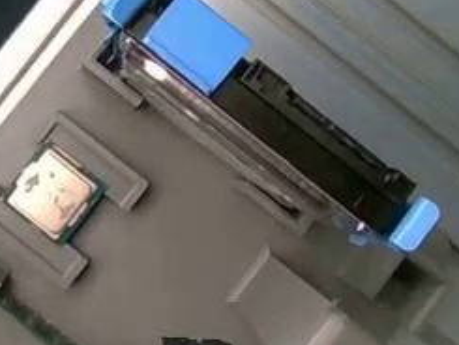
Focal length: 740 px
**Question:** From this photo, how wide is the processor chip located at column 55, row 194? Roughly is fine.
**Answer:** About 0.04 metres

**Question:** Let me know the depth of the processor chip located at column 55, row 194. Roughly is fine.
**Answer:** About 0.35 metres

